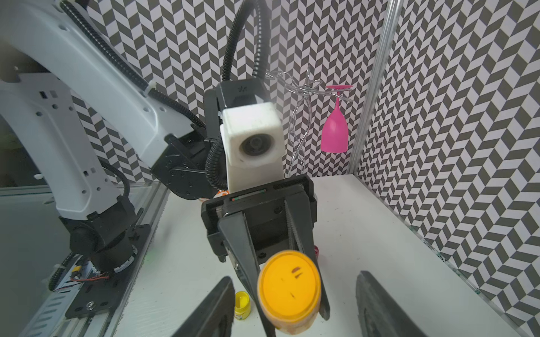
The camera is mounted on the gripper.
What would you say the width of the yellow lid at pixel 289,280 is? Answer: 31 mm
